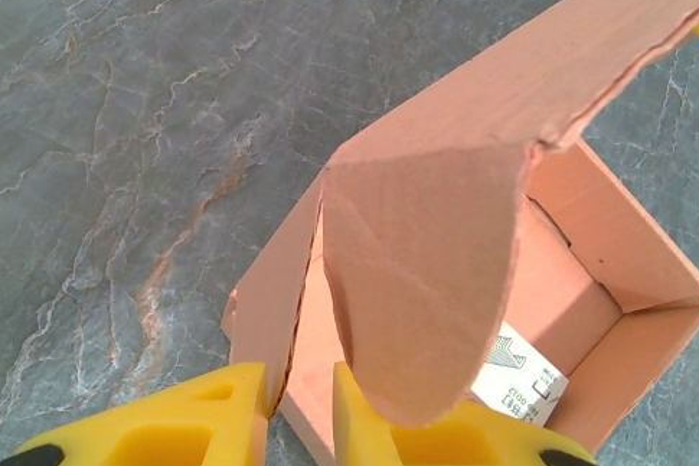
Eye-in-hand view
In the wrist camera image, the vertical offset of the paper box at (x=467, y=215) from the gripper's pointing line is 46 millimetres up.
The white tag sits 144 millimetres from the gripper's fingertips.
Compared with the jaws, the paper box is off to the right.
